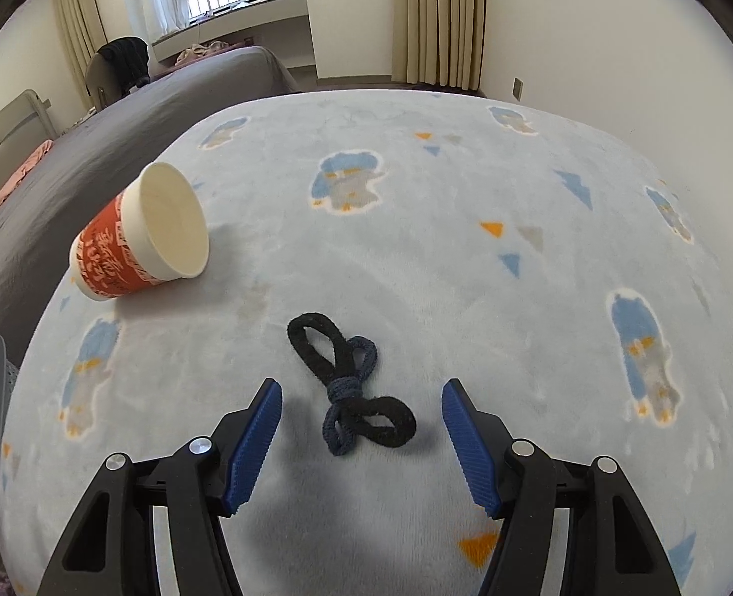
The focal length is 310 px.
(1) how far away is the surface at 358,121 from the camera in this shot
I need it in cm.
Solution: Around 28.0 cm.
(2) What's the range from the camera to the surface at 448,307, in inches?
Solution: I'd estimate 5.8 in.
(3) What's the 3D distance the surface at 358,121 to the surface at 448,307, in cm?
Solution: Approximately 23.3 cm.
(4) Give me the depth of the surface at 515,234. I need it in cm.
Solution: 17.5 cm, roughly.
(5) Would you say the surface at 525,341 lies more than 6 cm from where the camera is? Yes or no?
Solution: yes
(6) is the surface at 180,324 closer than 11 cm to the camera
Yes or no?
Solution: no
